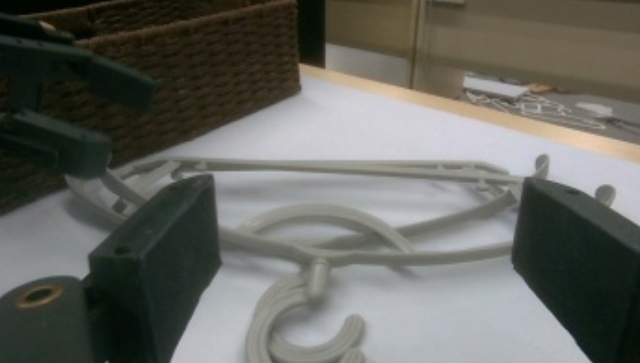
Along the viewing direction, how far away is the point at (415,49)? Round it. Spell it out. One hundred eighty-five centimetres.
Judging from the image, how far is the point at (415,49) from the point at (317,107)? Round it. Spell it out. One hundred fifty centimetres.
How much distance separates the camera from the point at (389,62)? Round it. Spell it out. Two hundred two centimetres.
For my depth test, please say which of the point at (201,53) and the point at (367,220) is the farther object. The point at (201,53).
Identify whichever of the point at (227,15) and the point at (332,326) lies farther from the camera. The point at (227,15).
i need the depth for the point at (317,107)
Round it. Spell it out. Fifty-two centimetres.
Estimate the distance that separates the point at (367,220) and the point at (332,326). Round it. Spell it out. Nine centimetres.
